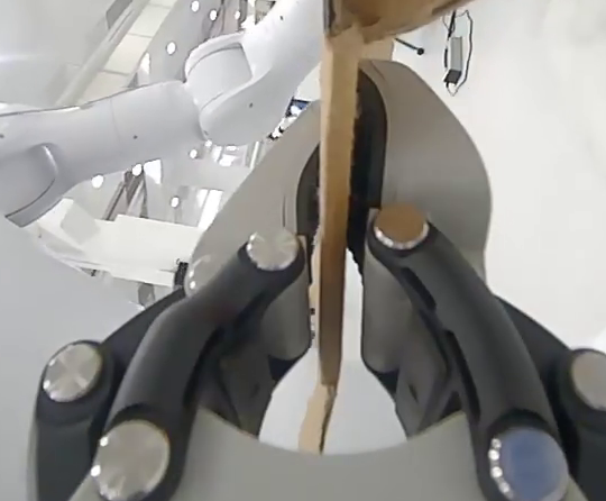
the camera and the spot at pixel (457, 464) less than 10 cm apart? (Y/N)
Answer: Y
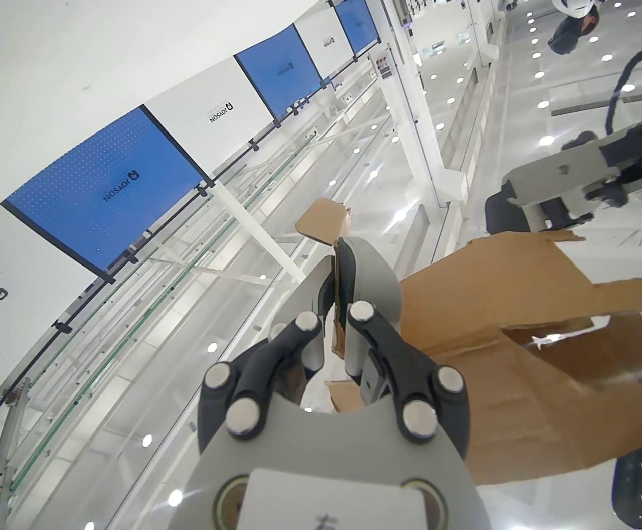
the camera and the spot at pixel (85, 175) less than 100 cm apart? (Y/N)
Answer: N
